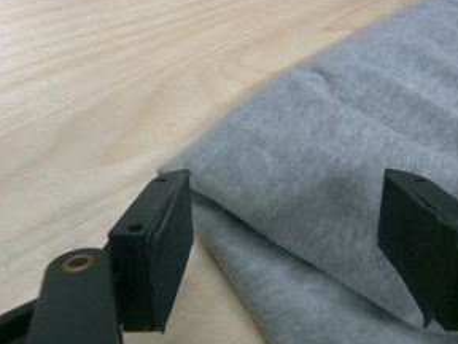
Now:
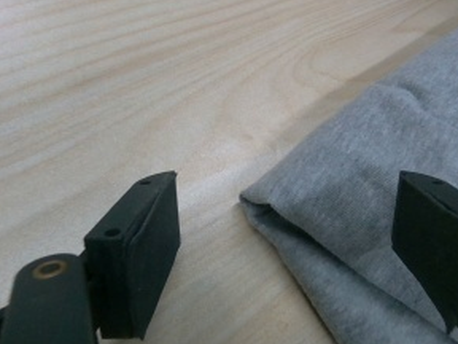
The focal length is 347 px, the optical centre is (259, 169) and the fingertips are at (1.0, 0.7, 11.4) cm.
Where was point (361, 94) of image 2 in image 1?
[273, 79]
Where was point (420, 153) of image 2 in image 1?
[316, 125]
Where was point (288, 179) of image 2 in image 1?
[192, 153]
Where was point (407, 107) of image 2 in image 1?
[311, 88]
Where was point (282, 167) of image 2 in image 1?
[189, 144]
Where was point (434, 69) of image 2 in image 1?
[347, 55]
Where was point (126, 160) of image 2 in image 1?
[55, 147]
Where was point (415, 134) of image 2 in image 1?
[314, 110]
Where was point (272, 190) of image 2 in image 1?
[177, 163]
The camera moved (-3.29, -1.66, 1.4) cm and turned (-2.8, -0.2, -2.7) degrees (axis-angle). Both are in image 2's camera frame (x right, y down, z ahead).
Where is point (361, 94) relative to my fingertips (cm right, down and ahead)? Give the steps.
Same point in image 1: (273, 79)
Lens distortion: small
Corrected for the turn = (273, 79) rotated by (2.8, 0.2, 2.7) degrees = (279, 61)
Parallax in x = 279 − 361 = -82 px
Pixels from centre = 279 − 259 = 20 px
Depth = (focal length × move right − pixels from centre × move ahead) ÷ parallax = (347 × (-3.29) − 20 × 1.4) ÷ (-82) = (-1141.63 − 28) ÷ (-82) = -1169.63 ÷ (-82) = 14.3 cm
Right of the camera = (x − centre x) × depth ÷ focal length = (361 − 259) × 14.3 ÷ 347 = 4.2 cm
Down from the camera = (y − centre y) × depth ÷ focal length = (94 − 169) × 14.3 ÷ 347 = -3.1 cm
Offset = (right, down, depth) − fingertips = (4.2, -3.1, 14.3) − (1.0, 0.7, 11.4) = (3.2, -3.8, 2.9) cm
If I closed now, would that point be between the fingertips? no
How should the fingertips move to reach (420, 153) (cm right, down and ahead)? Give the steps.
Same point in image 1: (316, 125)
Lens distortion: small
Corrected for the turn = (316, 125) rotated by (2.8, 0.2, 2.7) degrees = (320, 110)
Parallax in x = 320 − 420 = -100 px
Pixels from centre = 320 − 259 = 61 px
Depth = (focal length × move right − pixels from centre × move ahead) ÷ parallax = (347 × (-3.29) − 61 × 1.4) ÷ (-100) = (-1141.63 − 85.4) ÷ (-100) = -1227.03 ÷ (-100) = 12.3 cm
Right of the camera = (x − centre x) × depth ÷ focal length = (420 − 259) × 12.3 ÷ 347 = 5.7 cm
Down from the camera = (y − centre y) × depth ÷ focal length = (153 − 169) × 12.3 ÷ 347 = -0.6 cm
Offset = (right, down, depth) − fingertips = (5.7, -0.6, 12.3) − (1.0, 0.7, 11.4) = (4.7, -1.3, 0.9) cm
If I closed now, would that point be between the fingertips? maybe
